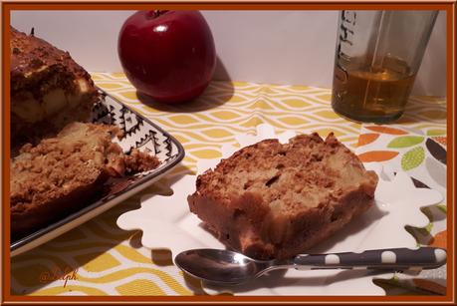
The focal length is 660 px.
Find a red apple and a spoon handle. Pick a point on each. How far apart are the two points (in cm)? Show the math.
Red apple: pixel (167, 54), depth ≈ 47.1 cm
Spoon handle: pixel (374, 259), depth ≈ 31.6 cm
Gap in the image plane ≈ 16.6 cm
Depth gap = 47.1 − 31.6 = 15.5 cm
Distance = √(gap in the image plane² + depth gap²) = √(16.6² + 15.5²) = 22.7 cm
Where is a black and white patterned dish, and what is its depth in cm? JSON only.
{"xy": [119, 186], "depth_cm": 37.6}
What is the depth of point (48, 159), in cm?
37.5
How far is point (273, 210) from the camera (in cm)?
32.5
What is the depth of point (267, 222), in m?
0.322
